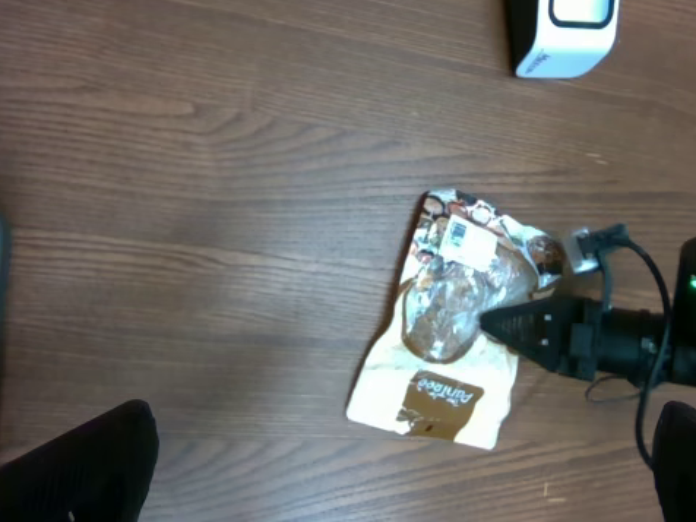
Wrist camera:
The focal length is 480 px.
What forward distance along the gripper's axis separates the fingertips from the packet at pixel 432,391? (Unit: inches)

Around 11.1 inches.

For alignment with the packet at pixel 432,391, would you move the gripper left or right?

Right.

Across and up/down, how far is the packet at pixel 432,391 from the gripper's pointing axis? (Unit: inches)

Right by 1.3 inches; down by 9.5 inches.

